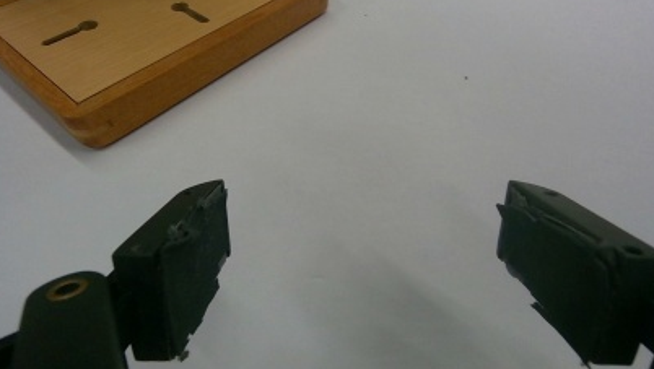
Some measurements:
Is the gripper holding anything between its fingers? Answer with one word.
No
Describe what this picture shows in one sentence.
Two dark, worn gripper fingers are held open over a plain white surface, with the corner of a wooden board that has keyhole-shaped slots at the upper left.
Between the spot at pixel column 405, row 212 and the board at column 153, row 41, what's the distance, in centimetres? Roughly is fine. Reply in plain English.
The segment joining the spot at pixel column 405, row 212 and the board at column 153, row 41 has a length of 15 centimeters.
Say the depth of the board at column 153, row 41. (in centimetres) Roughly is fine. Reply in plain English.
Seen from the camera, the board at column 153, row 41 lies at a depth of 18 centimeters.
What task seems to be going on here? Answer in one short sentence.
An open, empty gripper is positioned over a white surface near a slotted wooden board, but the exact task isn't clear.
So how far away from us is the spot at pixel column 470, row 134 in this picture, in centimetres? Roughly is fine. Reply in plain English.
From where the picture was taken, the spot at pixel column 470, row 134 is about 18 centimeters away.
